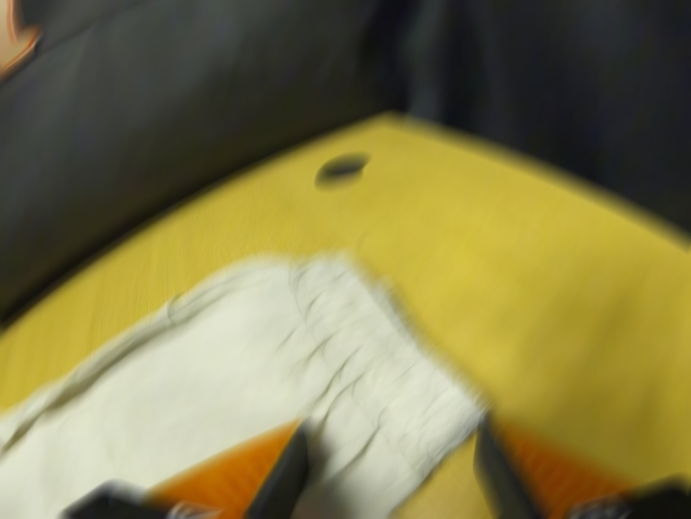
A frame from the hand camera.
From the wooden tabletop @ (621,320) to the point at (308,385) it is 175mm.
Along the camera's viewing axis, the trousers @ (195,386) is 178mm out.
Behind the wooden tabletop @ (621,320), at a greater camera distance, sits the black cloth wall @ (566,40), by 260mm.
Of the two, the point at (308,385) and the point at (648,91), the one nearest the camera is the point at (308,385).
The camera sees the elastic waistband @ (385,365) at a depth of 160mm.
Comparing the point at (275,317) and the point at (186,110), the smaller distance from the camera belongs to the point at (275,317).
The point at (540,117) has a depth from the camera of 550mm.
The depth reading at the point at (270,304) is 208mm.
